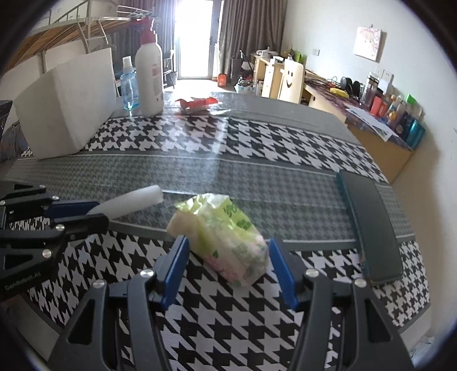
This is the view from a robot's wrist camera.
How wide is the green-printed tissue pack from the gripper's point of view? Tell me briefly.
The green-printed tissue pack: about 4.7 cm.

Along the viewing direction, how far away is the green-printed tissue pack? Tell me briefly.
11.6 cm, roughly.

